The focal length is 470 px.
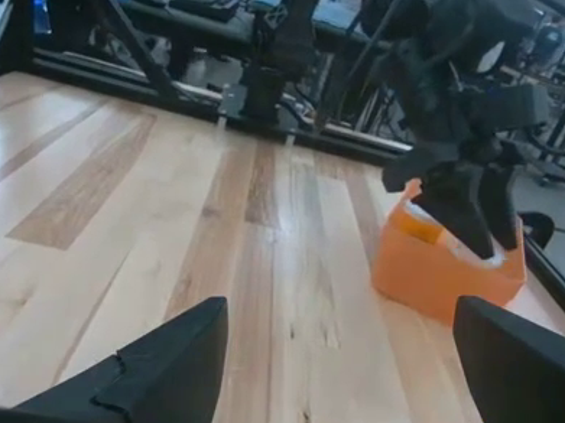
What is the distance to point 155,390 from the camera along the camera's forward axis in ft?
0.22

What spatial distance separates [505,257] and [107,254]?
36.5 centimetres

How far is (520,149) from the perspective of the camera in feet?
1.43

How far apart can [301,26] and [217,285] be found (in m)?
0.43

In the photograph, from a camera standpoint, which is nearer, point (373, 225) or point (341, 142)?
point (373, 225)

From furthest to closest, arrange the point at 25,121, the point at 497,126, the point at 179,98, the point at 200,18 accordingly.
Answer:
1. the point at 200,18
2. the point at 179,98
3. the point at 25,121
4. the point at 497,126

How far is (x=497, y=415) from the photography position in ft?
0.28

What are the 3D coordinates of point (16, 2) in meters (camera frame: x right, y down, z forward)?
(-0.361, -0.284, 0.657)

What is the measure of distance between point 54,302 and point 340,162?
0.50 meters

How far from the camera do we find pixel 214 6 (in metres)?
1.25

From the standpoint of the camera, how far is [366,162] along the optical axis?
766mm

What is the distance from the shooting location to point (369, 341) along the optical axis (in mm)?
367

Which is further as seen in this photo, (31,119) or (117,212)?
(31,119)

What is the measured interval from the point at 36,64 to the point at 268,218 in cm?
45.7

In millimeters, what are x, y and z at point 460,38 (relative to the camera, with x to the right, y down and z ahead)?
(144, -140, 380)

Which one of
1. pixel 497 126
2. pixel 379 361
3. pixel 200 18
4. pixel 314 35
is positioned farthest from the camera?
pixel 200 18

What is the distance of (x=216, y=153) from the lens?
2.063 feet

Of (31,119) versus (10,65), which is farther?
(10,65)

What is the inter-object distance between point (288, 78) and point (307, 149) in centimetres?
11.1

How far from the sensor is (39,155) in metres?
0.49

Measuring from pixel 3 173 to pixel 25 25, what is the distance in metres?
0.34

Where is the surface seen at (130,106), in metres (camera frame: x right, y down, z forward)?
(-0.223, -0.155, 0.704)

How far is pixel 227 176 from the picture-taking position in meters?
0.57
